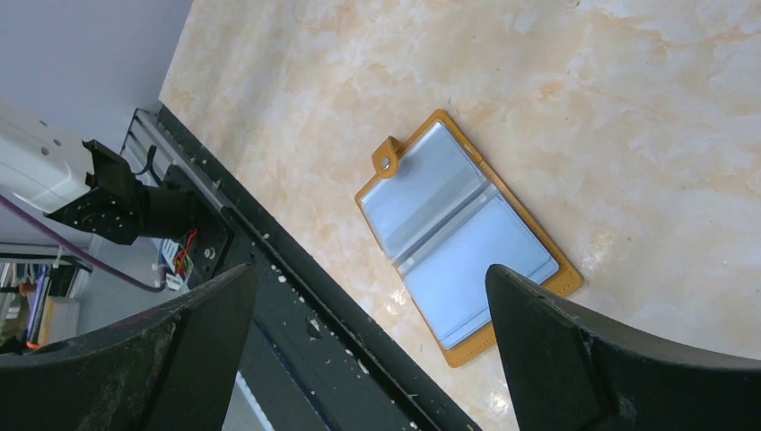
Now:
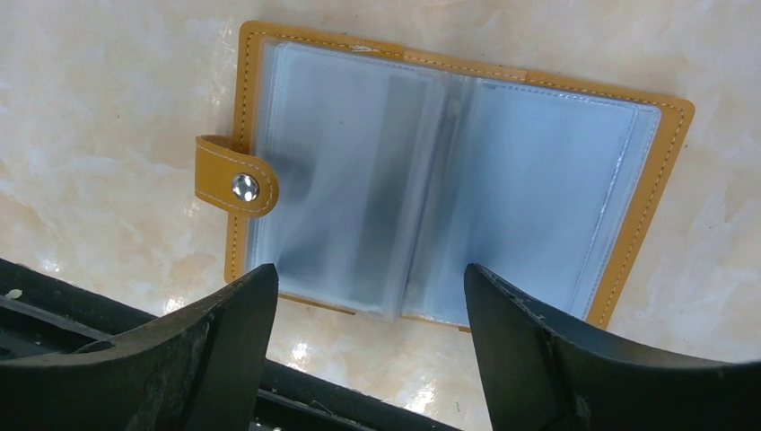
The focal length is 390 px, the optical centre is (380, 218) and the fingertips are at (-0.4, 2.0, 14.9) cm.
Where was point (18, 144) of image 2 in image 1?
[293, 165]
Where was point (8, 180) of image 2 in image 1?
[284, 179]
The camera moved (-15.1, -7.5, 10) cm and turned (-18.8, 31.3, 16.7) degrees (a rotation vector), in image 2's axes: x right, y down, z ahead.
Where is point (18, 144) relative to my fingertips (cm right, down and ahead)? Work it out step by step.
Match in image 1: (293, 165)
Lens distortion: small
With the camera's turn undone = (293, 165) rotated by (18.8, -31.3, -16.7) degrees = (-72, 57)
Parallax in x = -72 − 18 = -90 px
Pixels from centre = -72 − 380 = -452 px
Depth = (focal length × move right − pixels from centre × move ahead) / parallax = (390 × (-15.1) − (-452) × 10) / (-90) = (-5889 − (-4520)) / (-90) = -1369 / (-90) = 15.2 cm
Right of the camera ≈ -14.4 cm
Down from the camera ≈ -2.9 cm
From the fingertips = (right, down, depth) − fingertips = (-14.4, -2.9, 15.2) − (-0.4, 2.0, 14.9) = (-14.0, -4.9, 0.3) cm
Would the fingertips close on that exact spot? no
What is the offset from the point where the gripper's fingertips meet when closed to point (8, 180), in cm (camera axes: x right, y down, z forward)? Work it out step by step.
Match in image 1: (284, 179)
Lens distortion: small
With the camera's turn undone = (284, 179) rotated by (18.8, -31.3, -16.7) degrees = (-77, 82)
Parallax in y = 82 − 180 = -98 px
Pixels from centre = 82 − 218 = -136 px
Depth = (focal length × move down − pixels from centre × move ahead) / parallax = (390 × (-7.5) − (-136) × 10) / (-98) = (-2925 − (-1360)) / (-98) = -1565 / (-98) = 16.0 cm
Right of the camera ≈ -15.5 cm
Down from the camera ≈ -1.5 cm
From the fingertips = (right, down, depth) − fingertips = (-15.5, -1.5, 16.0) − (-0.4, 2.0, 14.9) = (-15.1, -3.5, 1.1) cm
Would the fingertips close on that exact spot? no
